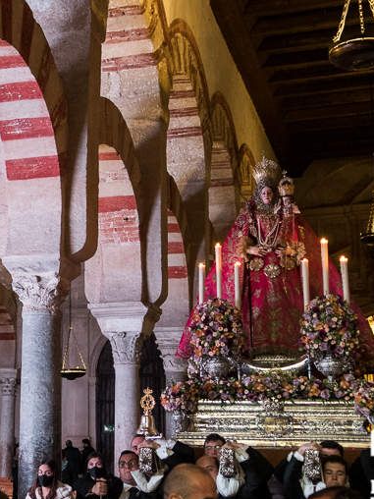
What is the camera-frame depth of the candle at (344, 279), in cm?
662.5
